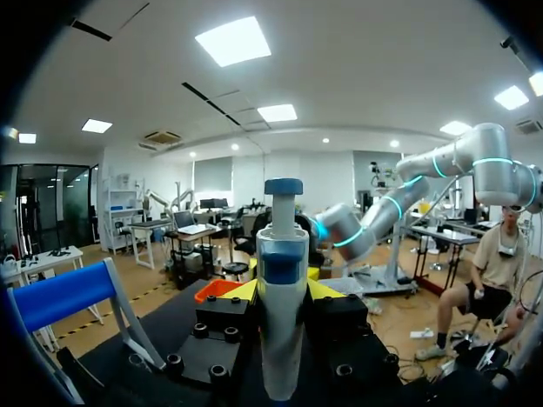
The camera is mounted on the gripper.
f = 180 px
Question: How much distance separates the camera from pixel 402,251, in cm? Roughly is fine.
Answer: Approximately 308 centimetres.

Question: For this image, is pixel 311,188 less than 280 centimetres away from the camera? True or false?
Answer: false

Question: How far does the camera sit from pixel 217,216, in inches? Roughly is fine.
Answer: Around 212 inches.

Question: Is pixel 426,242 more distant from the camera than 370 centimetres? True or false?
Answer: false

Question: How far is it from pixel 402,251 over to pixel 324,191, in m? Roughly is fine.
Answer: My estimate is 2.71 metres.

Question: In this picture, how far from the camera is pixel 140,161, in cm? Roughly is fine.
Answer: It's 417 centimetres away.

